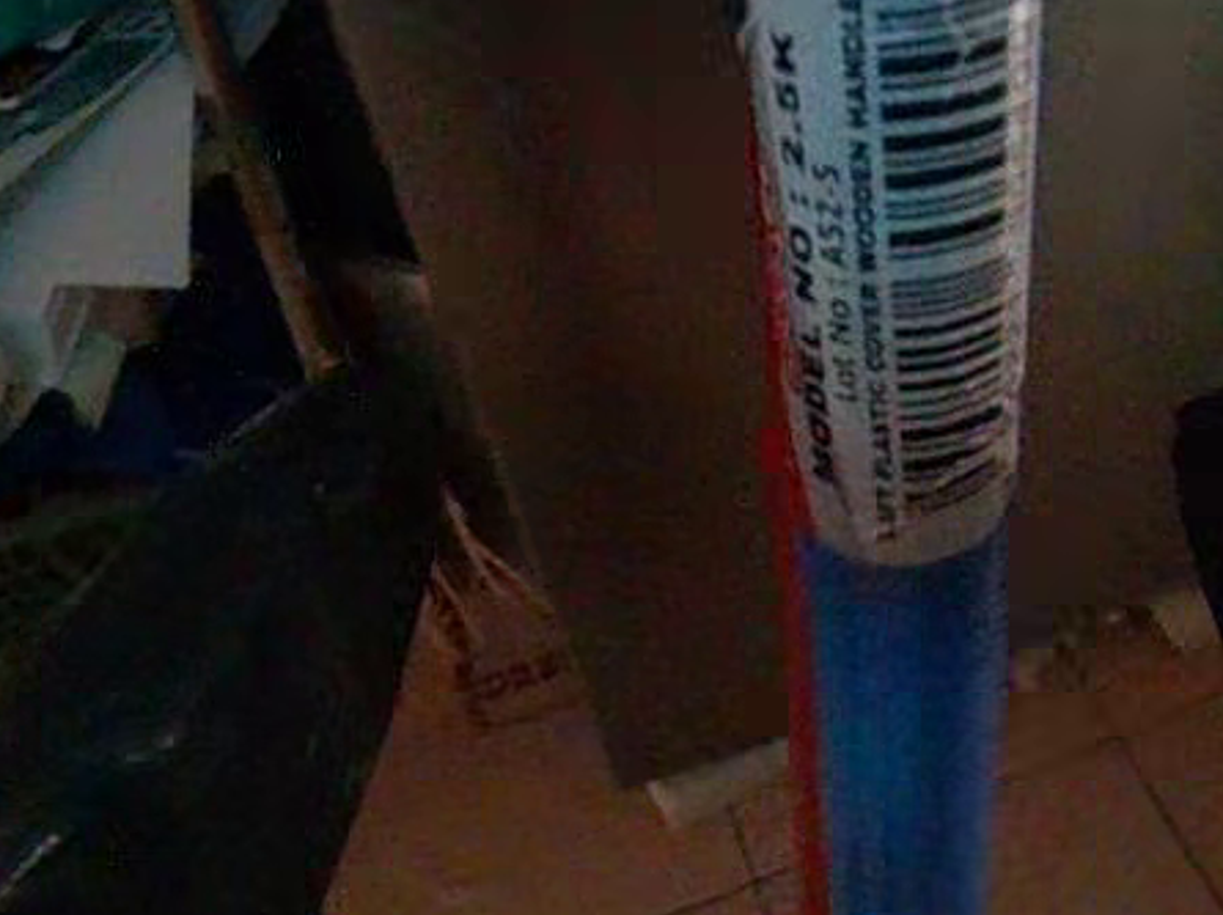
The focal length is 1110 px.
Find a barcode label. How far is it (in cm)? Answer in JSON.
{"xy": [894, 61], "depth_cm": 6.6}
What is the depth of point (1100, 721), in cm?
81.8
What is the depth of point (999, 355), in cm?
8.2
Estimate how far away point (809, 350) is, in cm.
8.2
